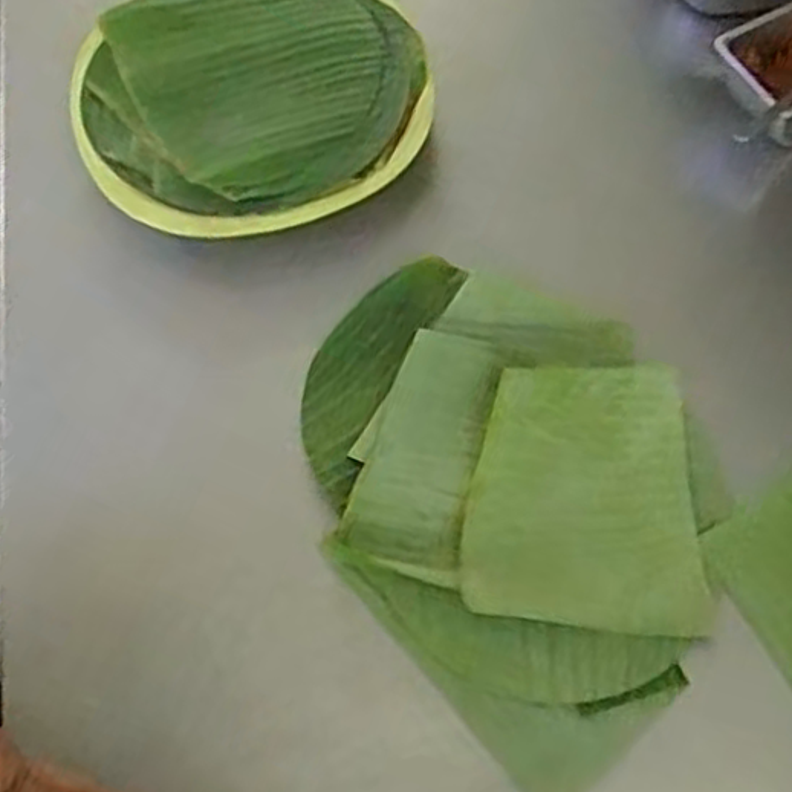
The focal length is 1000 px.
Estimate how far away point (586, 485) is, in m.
0.53
